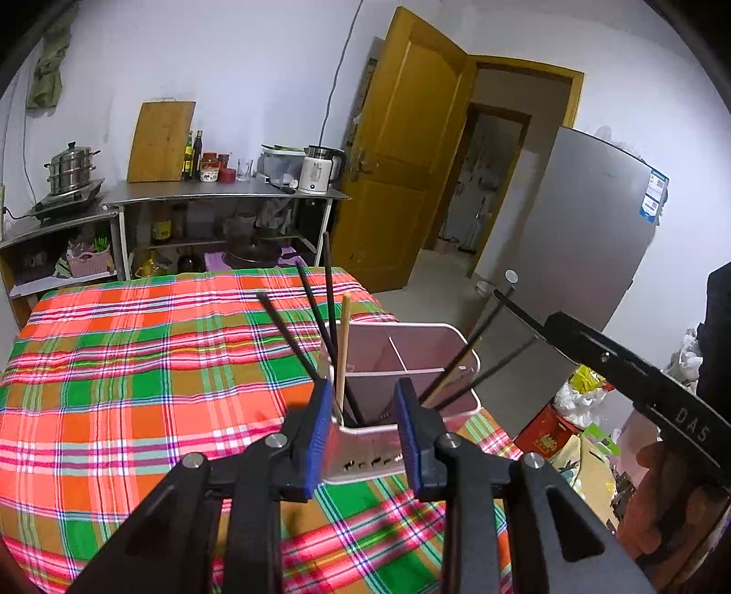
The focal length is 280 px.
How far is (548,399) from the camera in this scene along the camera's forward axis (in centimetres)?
91.8

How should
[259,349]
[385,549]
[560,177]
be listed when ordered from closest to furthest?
[385,549] < [259,349] < [560,177]

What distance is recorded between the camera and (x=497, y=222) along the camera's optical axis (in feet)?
8.51

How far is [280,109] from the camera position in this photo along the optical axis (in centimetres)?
123.5

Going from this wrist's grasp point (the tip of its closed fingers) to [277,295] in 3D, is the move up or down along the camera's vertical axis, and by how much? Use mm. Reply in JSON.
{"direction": "up", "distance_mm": 70}

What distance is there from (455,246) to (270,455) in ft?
12.74

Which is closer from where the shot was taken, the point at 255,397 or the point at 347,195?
the point at 255,397

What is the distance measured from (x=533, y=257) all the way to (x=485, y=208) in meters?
3.17

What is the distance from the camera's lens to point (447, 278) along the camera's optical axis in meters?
2.75

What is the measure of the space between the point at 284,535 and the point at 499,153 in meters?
3.73

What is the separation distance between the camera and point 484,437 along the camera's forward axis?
1.110 ft

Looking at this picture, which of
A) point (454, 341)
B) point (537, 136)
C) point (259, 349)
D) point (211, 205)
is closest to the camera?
point (454, 341)

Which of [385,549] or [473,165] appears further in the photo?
[473,165]

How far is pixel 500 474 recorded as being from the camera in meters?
0.06

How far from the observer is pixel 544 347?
0.92 meters

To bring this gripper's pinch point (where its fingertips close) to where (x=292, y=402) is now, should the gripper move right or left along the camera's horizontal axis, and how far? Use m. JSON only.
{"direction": "left", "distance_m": 0.084}

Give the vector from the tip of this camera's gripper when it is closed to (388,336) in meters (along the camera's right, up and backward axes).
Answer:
(0.028, 0.012, -0.148)

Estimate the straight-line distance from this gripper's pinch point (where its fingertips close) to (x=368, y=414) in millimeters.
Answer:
147

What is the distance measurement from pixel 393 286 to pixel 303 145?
4.074ft

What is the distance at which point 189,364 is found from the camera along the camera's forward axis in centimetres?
31.6

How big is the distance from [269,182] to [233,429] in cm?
137.6

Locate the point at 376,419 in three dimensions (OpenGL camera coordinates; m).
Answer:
(0.015, -0.106, -0.269)

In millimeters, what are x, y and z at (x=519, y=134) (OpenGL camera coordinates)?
(1735, 1969, -2246)

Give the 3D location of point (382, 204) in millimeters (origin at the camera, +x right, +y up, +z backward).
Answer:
(132, 674, -1630)

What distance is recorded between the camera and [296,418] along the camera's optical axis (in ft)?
0.31

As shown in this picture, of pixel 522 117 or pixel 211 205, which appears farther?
pixel 522 117
